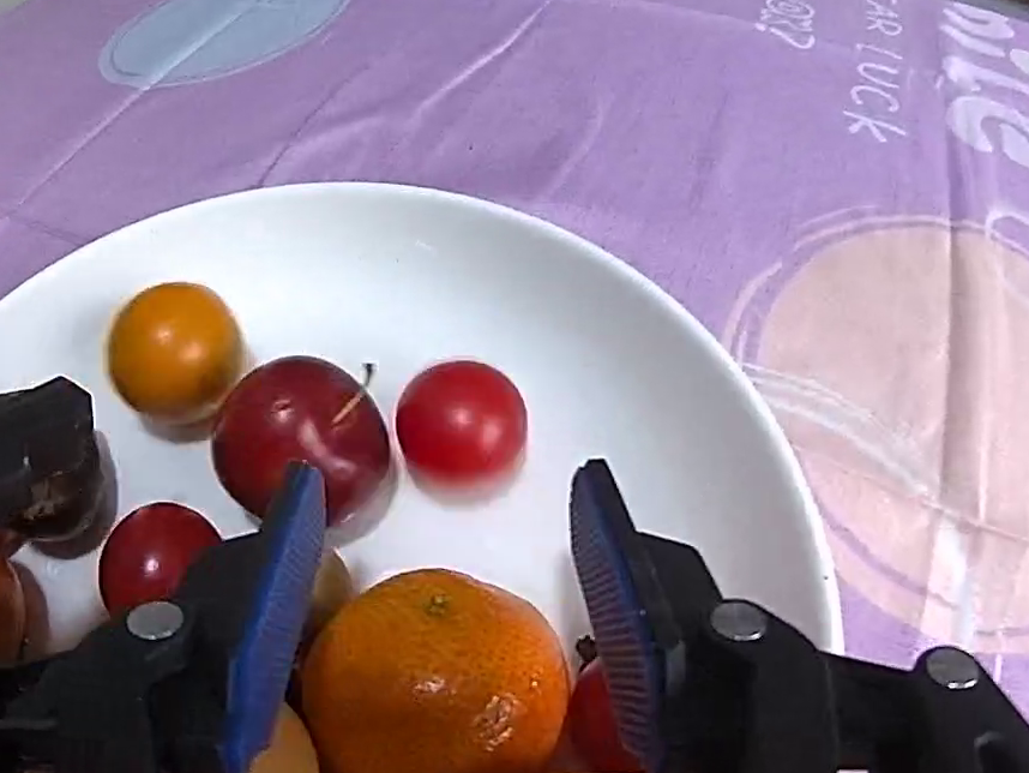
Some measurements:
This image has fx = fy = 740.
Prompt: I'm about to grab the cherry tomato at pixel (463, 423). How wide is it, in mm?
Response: I'd say 31 millimeters.

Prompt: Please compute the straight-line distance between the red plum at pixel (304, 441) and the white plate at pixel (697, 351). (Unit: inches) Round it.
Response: Estimated: 4 inches.

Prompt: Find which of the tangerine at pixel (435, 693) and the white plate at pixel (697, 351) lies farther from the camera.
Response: The white plate, by depth.

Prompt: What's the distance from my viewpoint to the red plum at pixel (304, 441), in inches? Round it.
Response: Maybe 6 inches.

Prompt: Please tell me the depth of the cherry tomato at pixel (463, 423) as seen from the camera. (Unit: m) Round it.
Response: Looks like 0.17 meters.

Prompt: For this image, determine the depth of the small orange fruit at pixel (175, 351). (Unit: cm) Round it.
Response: Its depth is about 19 centimeters.

